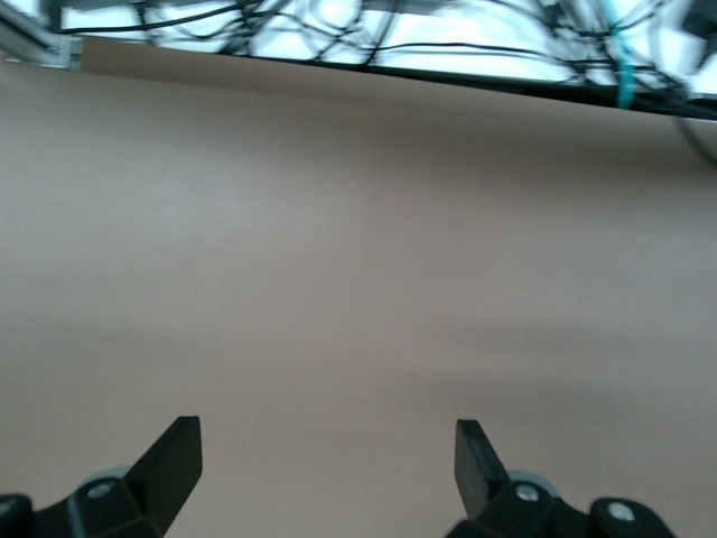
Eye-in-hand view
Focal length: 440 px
Operator: Taking 100cm as the threshold, is the spot at pixel (322, 169) beyond it from the camera?
Robot: nope
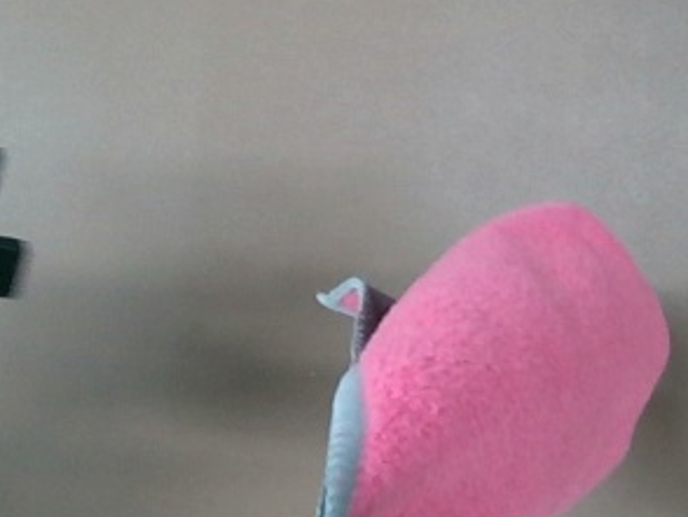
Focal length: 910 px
Operator: Taking 73cm as the threshold, is the spot at pixel (532, 125) beyond it from the camera?
Robot: nope
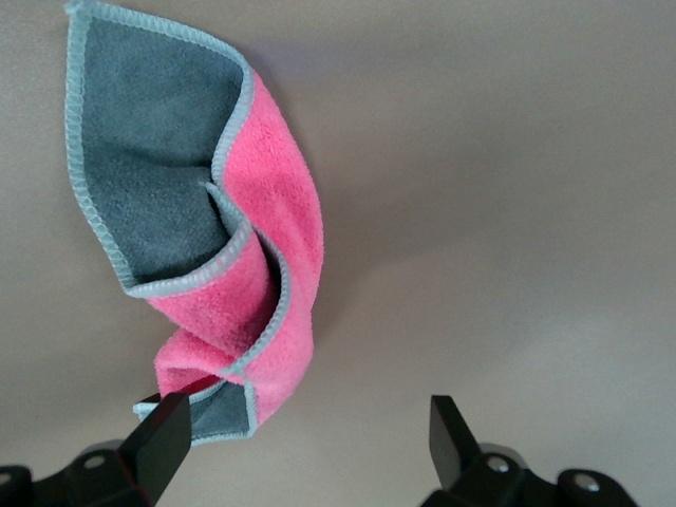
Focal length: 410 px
Operator: Taking 37cm as the threshold, is the spot at pixel (352, 196) beyond it from the camera?
Robot: nope
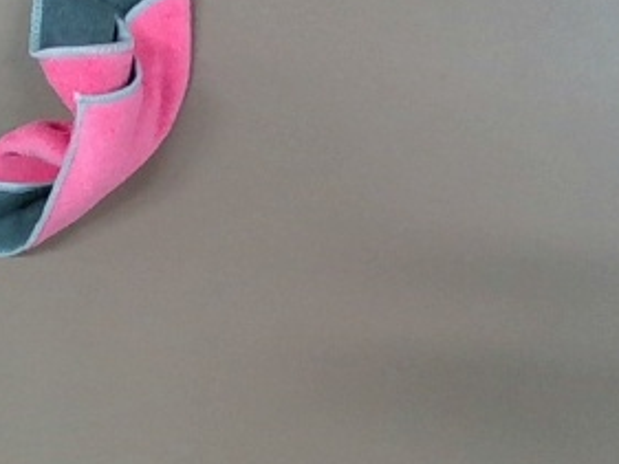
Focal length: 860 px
Operator: Taking 32cm as the threshold, is the spot at pixel (40, 414) beyond it from the camera?
Robot: yep
